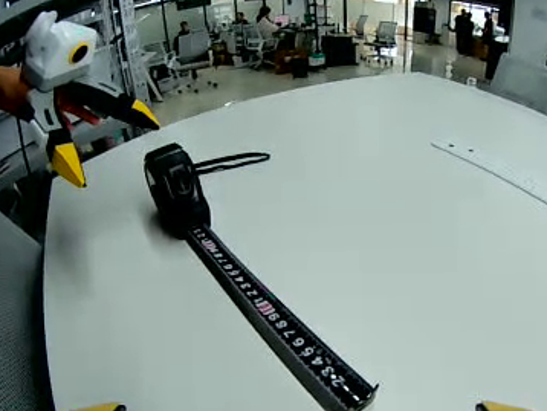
| point (58, 216)/point (75, 378) farther from lens | point (58, 216) |
| point (318, 8) z-depth | 203.6 inches |
| point (257, 179) distance from lens | 16.3 inches |
| measured distance point (246, 89) to point (75, 378) | 163.7 inches |
| point (35, 291) observed depth | 12.5 inches |
